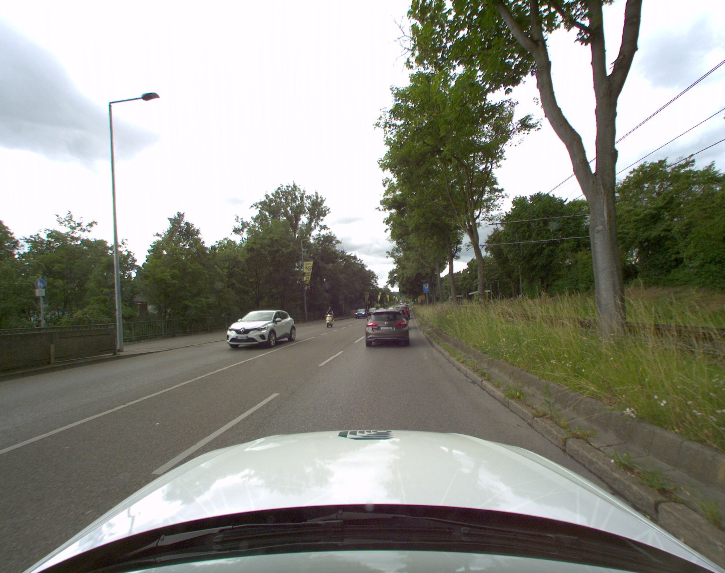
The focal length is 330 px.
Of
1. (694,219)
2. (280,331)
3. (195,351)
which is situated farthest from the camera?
(694,219)

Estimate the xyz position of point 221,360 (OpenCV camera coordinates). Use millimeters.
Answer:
(-4277, 2233, 9734)

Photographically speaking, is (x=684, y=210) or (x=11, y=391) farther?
(x=684, y=210)

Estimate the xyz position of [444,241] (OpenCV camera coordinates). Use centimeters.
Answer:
(584, -314, 2336)

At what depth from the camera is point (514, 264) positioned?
4221 centimetres

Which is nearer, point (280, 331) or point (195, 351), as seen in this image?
point (195, 351)

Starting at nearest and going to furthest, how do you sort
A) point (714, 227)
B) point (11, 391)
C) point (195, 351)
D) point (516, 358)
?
point (516, 358), point (11, 391), point (195, 351), point (714, 227)

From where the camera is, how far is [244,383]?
21.7 feet

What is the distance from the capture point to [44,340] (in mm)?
8900

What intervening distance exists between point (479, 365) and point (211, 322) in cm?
2390

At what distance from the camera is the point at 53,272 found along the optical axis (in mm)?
22851

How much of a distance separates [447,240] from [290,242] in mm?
27969

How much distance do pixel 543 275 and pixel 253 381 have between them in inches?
1576

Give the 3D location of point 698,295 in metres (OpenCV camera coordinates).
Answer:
(18.79, 0.50, 18.27)

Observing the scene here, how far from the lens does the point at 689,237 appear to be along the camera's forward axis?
60.4 feet

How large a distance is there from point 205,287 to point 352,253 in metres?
48.2

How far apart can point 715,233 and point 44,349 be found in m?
29.1

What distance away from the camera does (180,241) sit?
27.1 metres

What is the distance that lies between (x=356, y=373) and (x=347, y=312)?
5534 centimetres

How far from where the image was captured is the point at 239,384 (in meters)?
6.66

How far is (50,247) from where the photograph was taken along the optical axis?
888 inches

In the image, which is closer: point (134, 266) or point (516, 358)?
point (516, 358)

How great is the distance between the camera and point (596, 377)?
3998 mm
